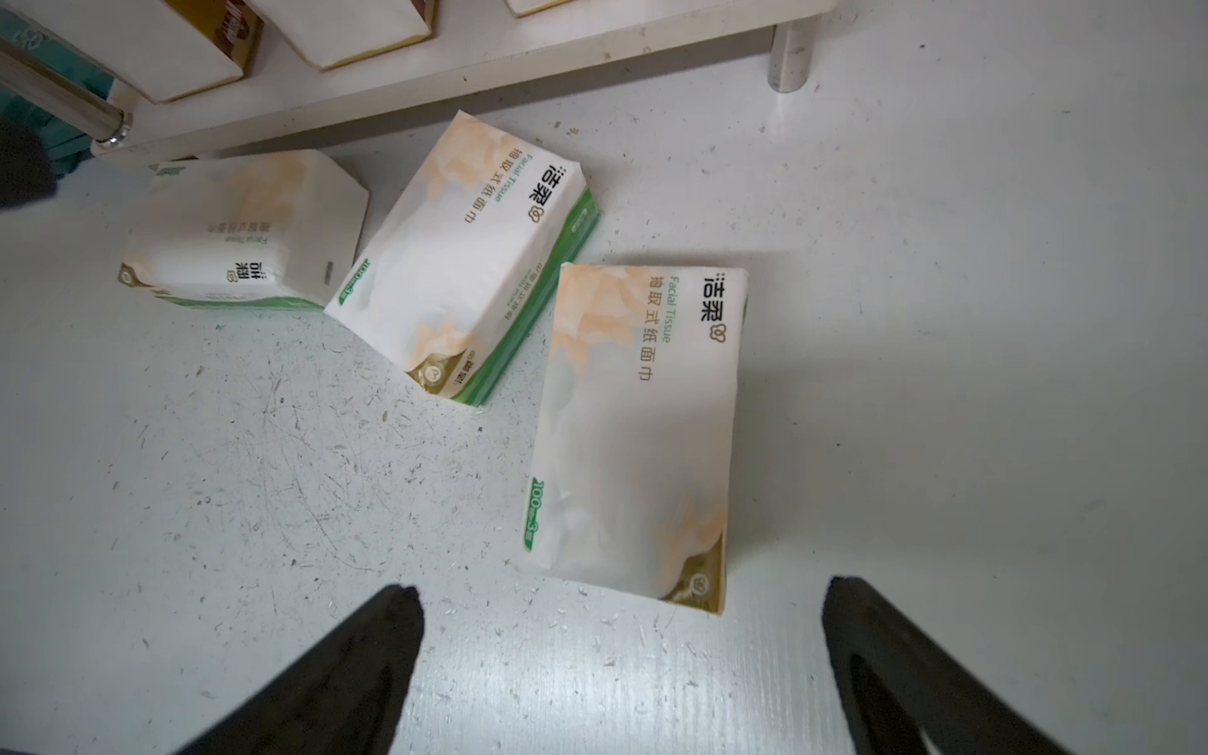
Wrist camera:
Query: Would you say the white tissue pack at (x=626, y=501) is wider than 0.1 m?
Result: No.
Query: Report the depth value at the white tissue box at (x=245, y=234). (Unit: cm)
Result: Roughly 26.3 cm.
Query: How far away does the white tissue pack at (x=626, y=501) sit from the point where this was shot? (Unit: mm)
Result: Roughly 175 mm.
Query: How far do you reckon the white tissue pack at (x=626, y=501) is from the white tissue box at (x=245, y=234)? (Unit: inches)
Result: Roughly 11.1 in.
